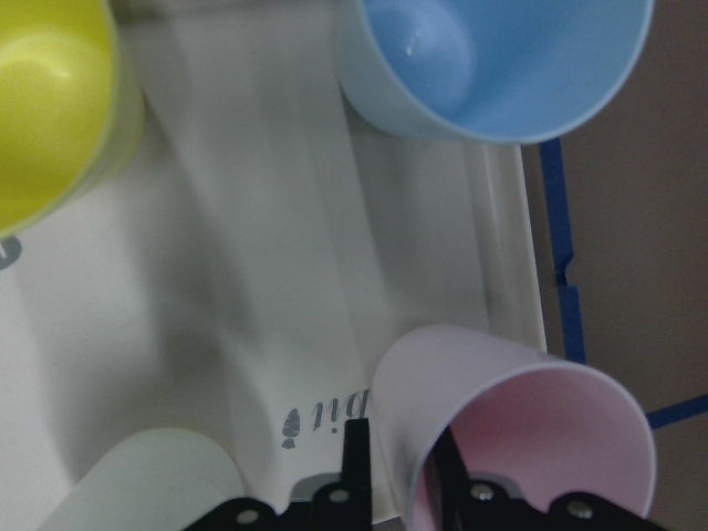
closer: point <143, 454> or point <571, 187>: Point <143, 454>.
point <256, 401> distance from viewpoint: 21.0 cm.
range to point <190, 157>: 19.0 cm.
